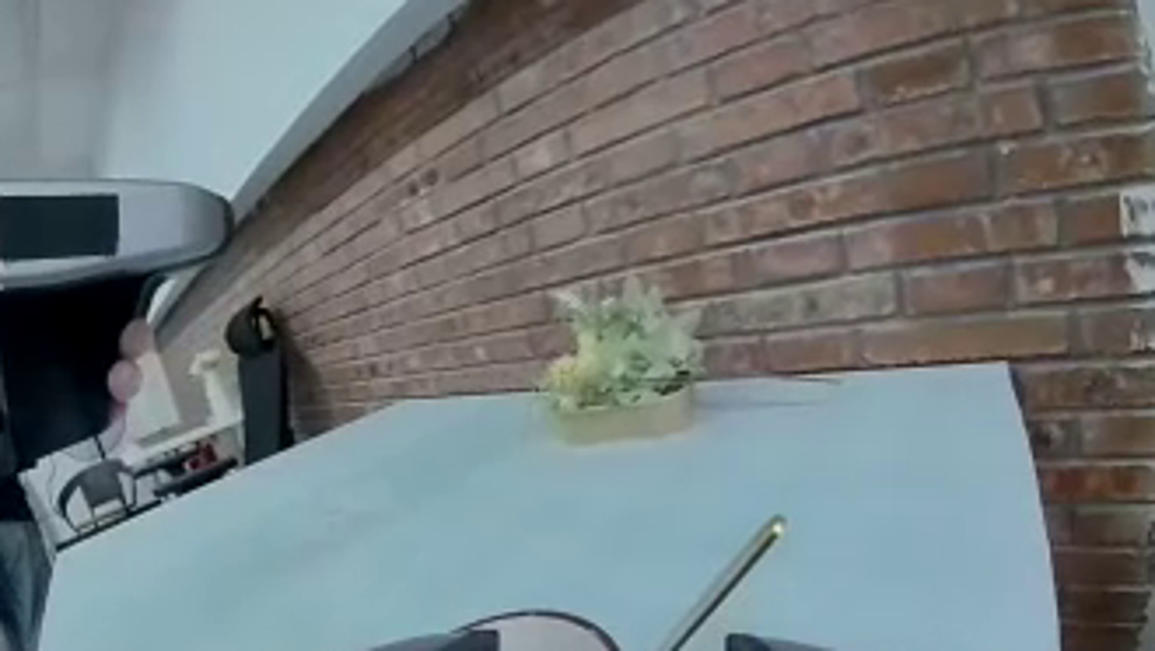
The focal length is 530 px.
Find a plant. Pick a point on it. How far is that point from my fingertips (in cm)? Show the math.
Where the fingertips would meet: at (589, 619), depth ≈ 10.7 cm
Plant: at (635, 355), depth ≈ 58.2 cm
Forward = object depth - fingertip depth = 58.2 - 10.7 = 47.5 cm
Right of the fingertips ≈ 2.2 cm
Down from the fingertips ≈ -7.1 cm
Straight-line distance = √(forward² + right² + down²) = √(47.5² + 2.2² + (-7.1)²) = 48.1 cm
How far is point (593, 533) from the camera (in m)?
0.405
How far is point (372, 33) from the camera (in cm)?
73.1
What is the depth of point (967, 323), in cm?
52.3
